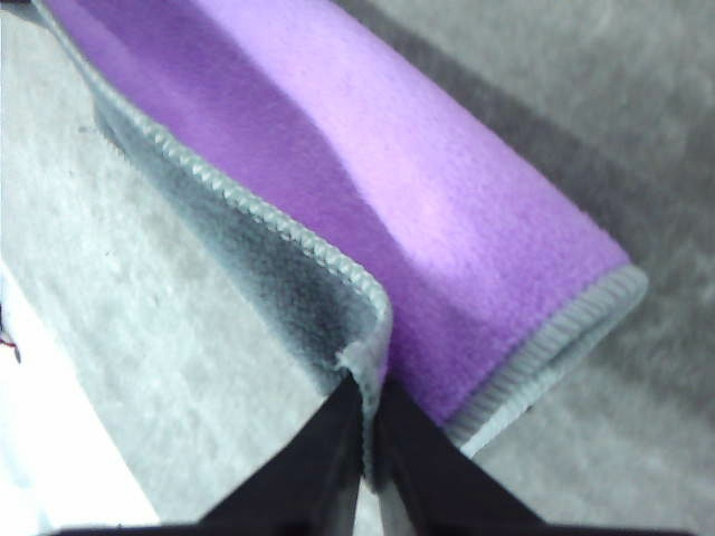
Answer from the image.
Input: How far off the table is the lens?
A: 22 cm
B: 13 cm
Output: B: 13 cm
